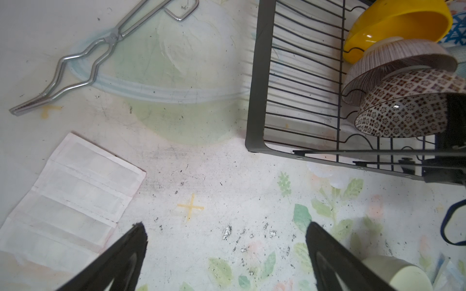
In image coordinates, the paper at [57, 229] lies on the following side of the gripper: left.
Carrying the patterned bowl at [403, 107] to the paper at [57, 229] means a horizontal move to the left in the frame.
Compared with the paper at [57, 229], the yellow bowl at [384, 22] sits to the right in the photo.
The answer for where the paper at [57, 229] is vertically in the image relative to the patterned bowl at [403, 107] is down.
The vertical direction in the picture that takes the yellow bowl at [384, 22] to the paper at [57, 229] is down.
